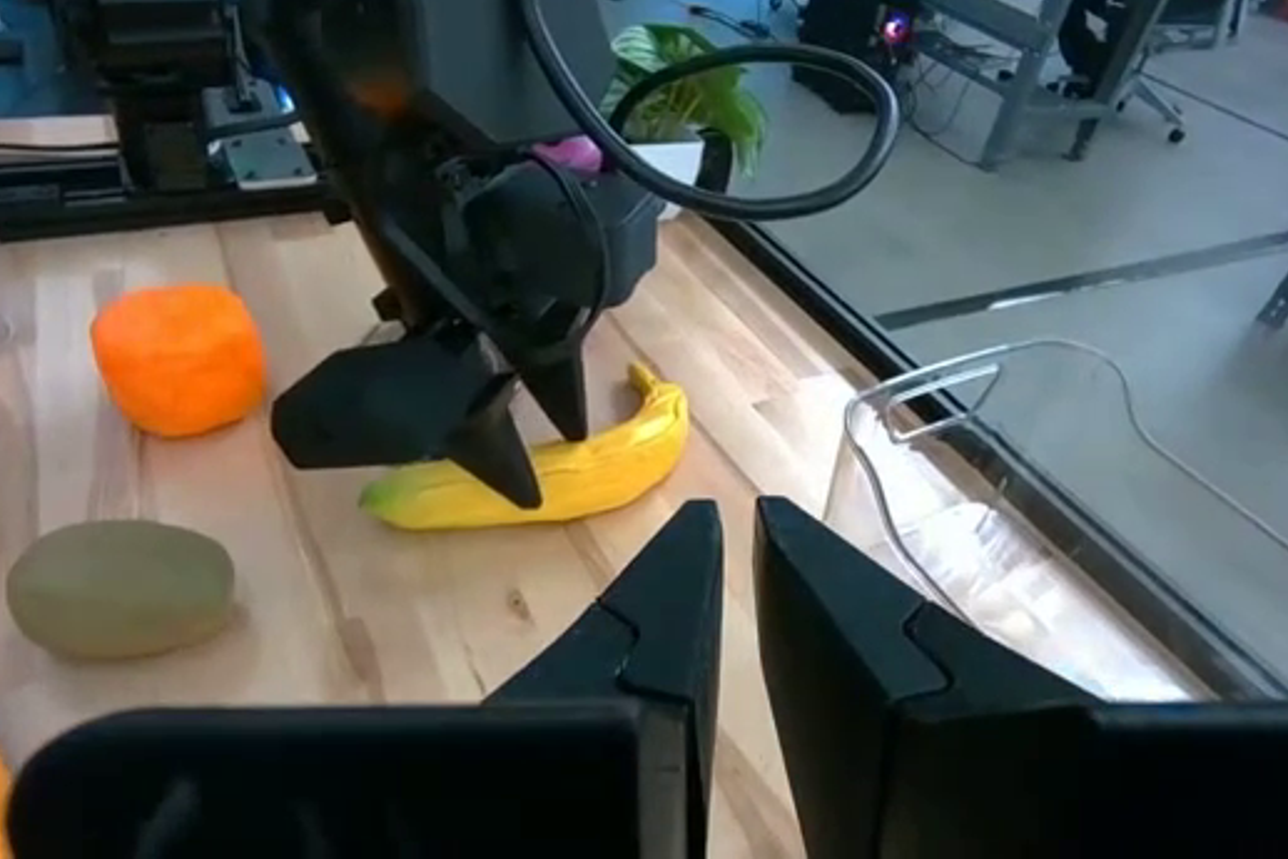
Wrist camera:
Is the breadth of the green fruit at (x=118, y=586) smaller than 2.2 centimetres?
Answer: no
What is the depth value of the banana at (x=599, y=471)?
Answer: approx. 0.383 metres
